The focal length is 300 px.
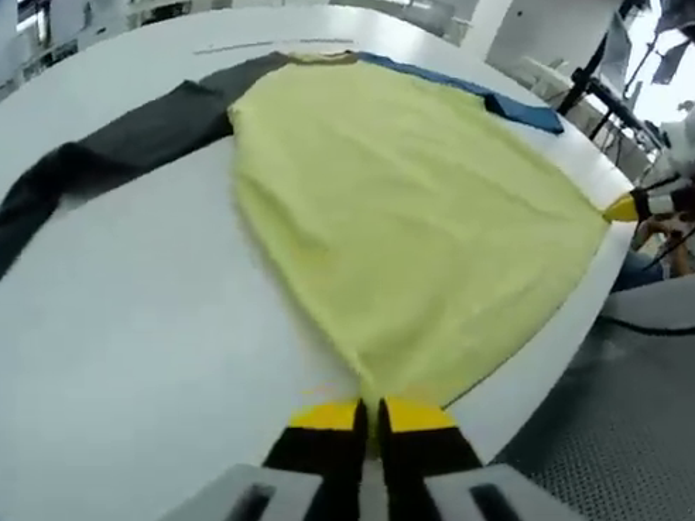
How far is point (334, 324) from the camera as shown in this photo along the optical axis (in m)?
0.141

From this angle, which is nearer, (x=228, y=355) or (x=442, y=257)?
(x=228, y=355)

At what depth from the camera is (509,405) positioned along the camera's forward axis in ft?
0.419

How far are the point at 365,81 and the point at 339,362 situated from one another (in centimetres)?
32.6

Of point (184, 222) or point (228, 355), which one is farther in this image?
point (184, 222)

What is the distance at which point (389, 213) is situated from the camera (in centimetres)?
18.9

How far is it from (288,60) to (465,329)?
0.379 metres

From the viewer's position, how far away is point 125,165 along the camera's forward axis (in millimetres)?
179

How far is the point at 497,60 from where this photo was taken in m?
3.388

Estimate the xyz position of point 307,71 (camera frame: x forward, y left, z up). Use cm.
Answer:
(31.1, 5.3, 23.1)

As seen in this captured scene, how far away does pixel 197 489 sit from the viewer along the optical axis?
0.085 m

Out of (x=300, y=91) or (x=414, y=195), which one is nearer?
(x=414, y=195)

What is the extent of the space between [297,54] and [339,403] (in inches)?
16.84

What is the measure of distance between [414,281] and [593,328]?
16.8 centimetres

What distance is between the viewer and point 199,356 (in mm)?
122

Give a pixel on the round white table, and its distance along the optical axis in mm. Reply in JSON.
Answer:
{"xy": [119, 352], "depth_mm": 113}

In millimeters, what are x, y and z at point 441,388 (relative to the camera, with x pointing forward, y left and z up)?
(128, -44, -61)

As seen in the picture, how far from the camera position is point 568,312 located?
173mm
